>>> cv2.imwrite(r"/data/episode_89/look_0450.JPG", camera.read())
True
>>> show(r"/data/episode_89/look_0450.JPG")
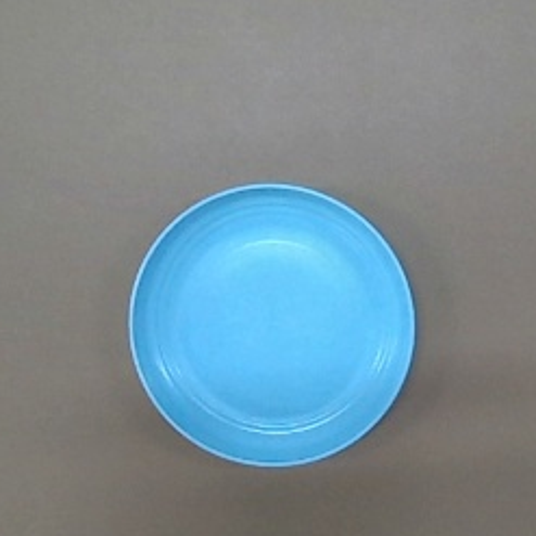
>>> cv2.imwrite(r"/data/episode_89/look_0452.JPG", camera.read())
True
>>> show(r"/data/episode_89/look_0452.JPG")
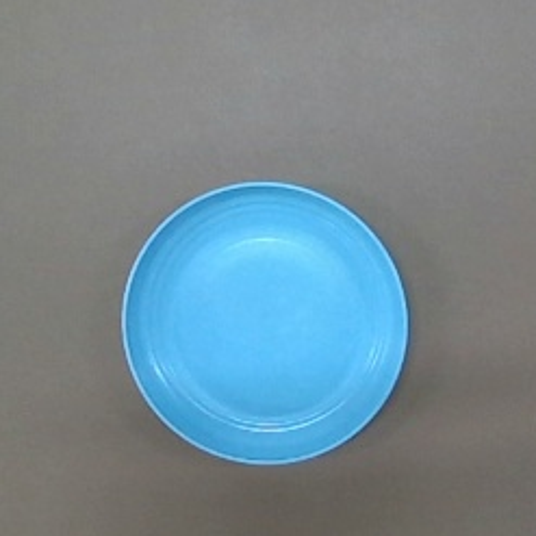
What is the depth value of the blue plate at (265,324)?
59.8 cm.
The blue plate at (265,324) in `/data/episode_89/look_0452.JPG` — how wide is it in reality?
19.7 cm.
